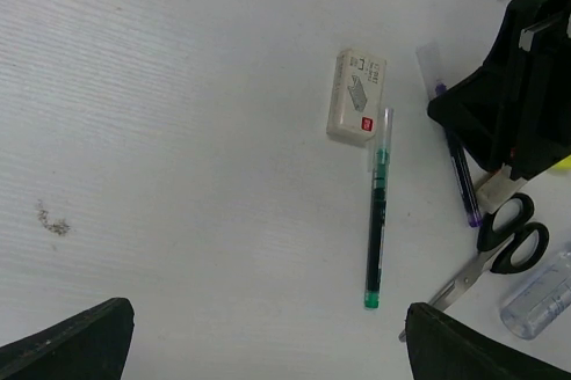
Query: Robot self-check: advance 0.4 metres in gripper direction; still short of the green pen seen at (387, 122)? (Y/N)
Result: N
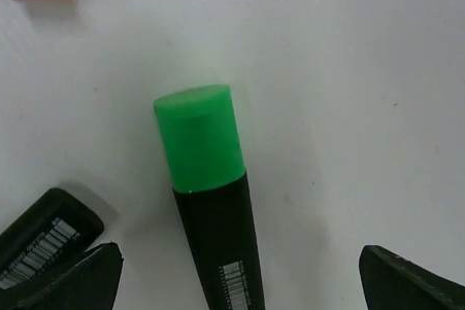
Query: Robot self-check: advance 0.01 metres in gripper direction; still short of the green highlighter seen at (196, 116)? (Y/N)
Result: Y
